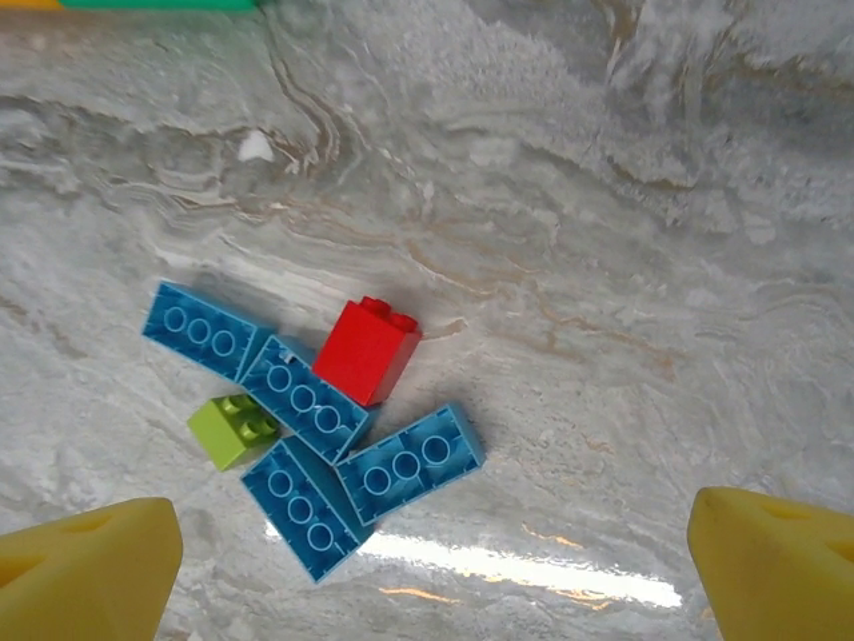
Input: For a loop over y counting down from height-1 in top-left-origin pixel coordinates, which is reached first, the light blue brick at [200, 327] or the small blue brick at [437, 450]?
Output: the small blue brick
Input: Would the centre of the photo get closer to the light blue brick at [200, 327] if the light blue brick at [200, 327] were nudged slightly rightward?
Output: yes
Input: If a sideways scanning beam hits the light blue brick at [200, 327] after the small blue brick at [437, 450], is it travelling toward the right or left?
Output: left
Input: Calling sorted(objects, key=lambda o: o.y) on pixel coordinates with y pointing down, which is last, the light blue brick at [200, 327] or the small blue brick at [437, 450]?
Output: the small blue brick
